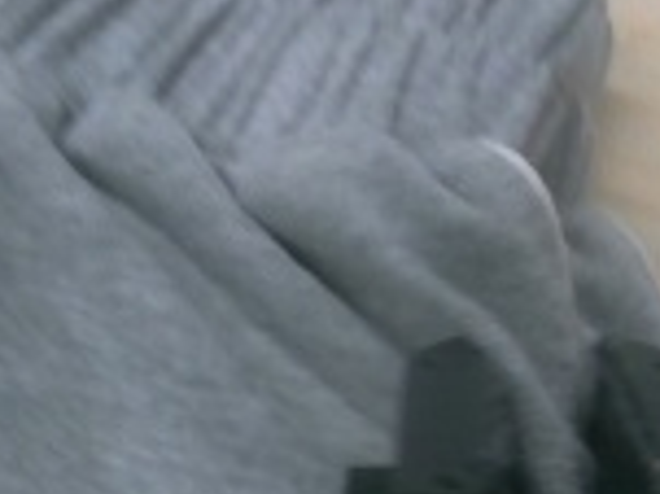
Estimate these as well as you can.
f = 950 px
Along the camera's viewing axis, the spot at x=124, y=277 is 0.117 metres out.
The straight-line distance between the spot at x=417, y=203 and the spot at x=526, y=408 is 0.026 metres.
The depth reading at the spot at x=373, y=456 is 0.097 metres.
